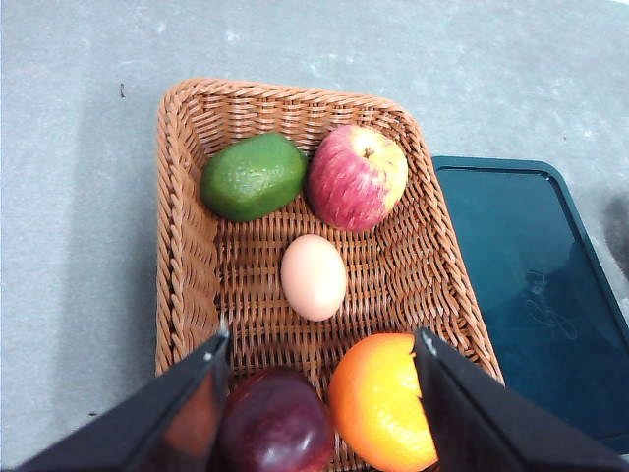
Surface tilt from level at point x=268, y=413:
11 deg
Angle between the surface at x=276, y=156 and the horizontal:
18 deg
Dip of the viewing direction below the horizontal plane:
58 deg
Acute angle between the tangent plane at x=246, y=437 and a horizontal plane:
27 deg
